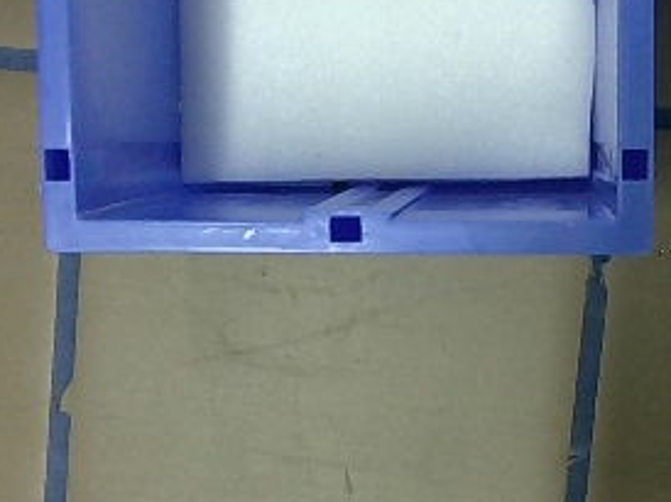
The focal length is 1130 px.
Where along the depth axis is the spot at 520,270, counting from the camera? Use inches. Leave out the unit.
19.8
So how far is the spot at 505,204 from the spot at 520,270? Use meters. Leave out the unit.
0.083
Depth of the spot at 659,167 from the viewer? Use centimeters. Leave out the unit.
48.6
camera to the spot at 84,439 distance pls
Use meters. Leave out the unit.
0.552
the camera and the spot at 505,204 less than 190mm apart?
no
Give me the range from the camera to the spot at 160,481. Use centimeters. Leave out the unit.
54.8
